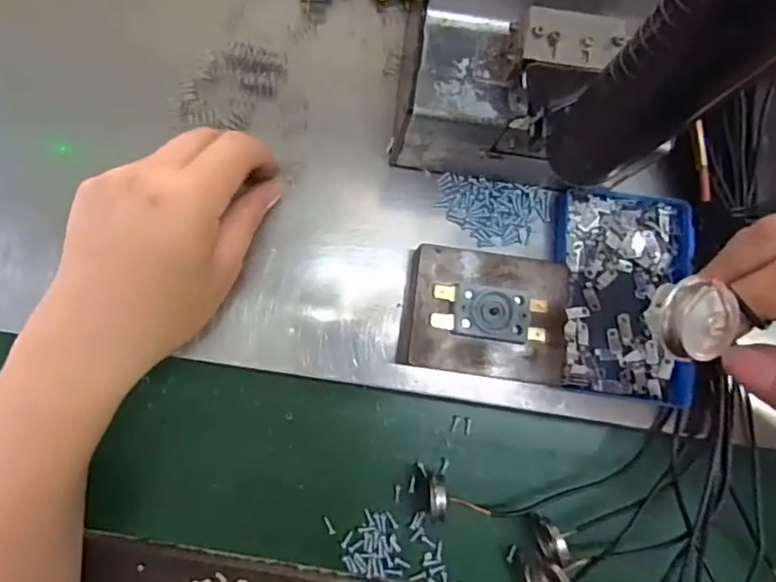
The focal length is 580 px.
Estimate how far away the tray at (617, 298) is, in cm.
32.1
